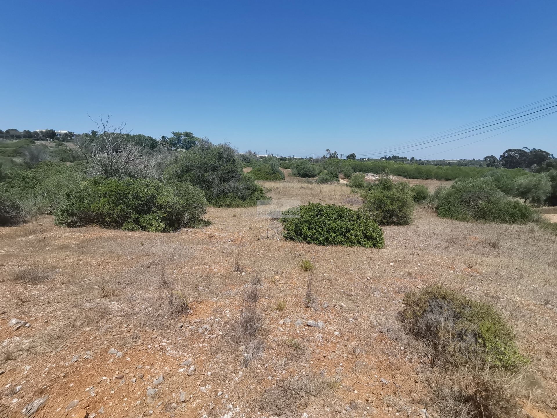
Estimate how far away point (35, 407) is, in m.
1.924
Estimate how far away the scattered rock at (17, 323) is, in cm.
287.1
